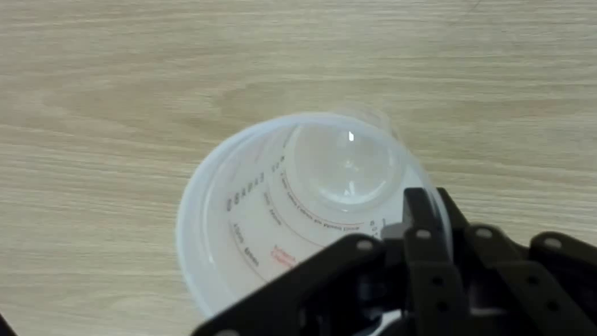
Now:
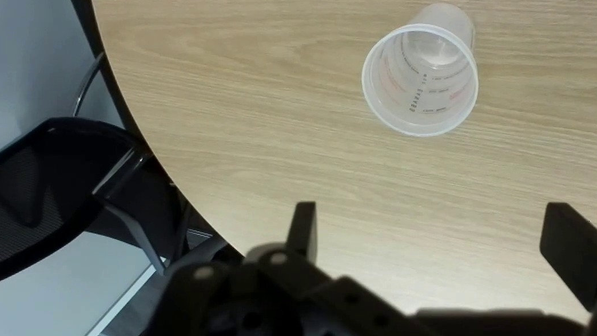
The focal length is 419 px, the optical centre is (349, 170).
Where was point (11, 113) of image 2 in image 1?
out of view
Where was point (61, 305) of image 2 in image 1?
out of view
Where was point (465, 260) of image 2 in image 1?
out of view
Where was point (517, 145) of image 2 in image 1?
[541, 217]
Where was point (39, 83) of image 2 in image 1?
out of view
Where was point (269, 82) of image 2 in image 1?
[173, 152]
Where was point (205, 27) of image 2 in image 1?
[72, 74]
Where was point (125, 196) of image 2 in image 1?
out of view
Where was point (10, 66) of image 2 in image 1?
out of view
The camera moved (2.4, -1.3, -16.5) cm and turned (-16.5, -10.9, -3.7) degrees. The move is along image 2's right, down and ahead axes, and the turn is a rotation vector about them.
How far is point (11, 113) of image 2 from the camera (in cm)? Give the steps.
In image 1: out of view, so can't triangulate
Depth ≈ 119.5 cm
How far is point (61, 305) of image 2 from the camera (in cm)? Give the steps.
In image 1: out of view, so can't triangulate
Depth ≈ 143.2 cm
